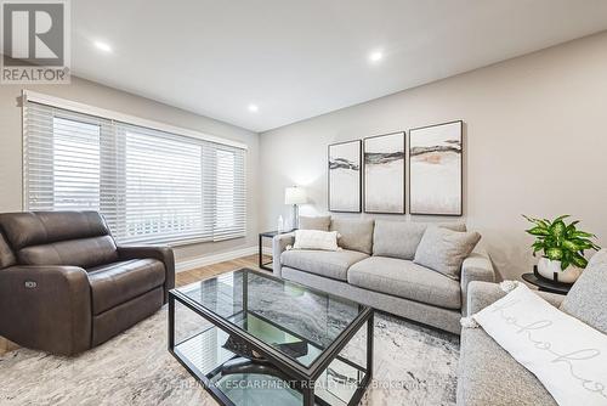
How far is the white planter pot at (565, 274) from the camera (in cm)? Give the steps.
Edge pixels: (536, 265), (579, 276)
Real size ≈ 31.5 cm
Size in pixels = √((579 − 536)² + (276 − 265)²) = 44 px
Focal length ≈ 230 px
Distance from the camera = focal length × real size ÷ size in pixels = 230 × 31.5 ÷ 44 = 164.7 cm
